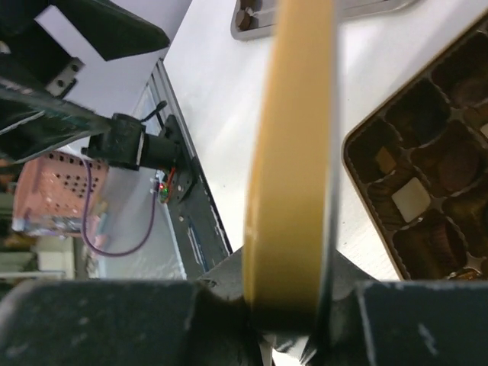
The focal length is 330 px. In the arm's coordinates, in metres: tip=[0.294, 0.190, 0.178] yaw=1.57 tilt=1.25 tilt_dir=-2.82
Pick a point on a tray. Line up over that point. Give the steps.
Tray: at (473, 152)
Where the gripper would land: (406, 236)
Offset right in the picture ≈ 0.047 m
Offset up in the picture ≈ 0.053 m
Picture right, in the arm's axes = (cos(yaw), sin(yaw)) = (cos(1.57), sin(1.57)) = (0.001, 1.000)
Picture up, in the arm's axes = (-sin(yaw), cos(yaw)) = (-1.000, 0.001)
Move = offset right × picture right + offset up × picture up = 0.047 × (0.001, 1.000) + 0.053 × (-1.000, 0.001) = (-0.053, 0.047) m
Target = tip + move = (0.294, 0.190) + (-0.053, 0.047) = (0.241, 0.237) m
Distance to move = √((-0.053)² + 0.047²) = 0.071 m
Lined up before the move (within 0.02 m)? 0.071 ≥ 0.02, so no
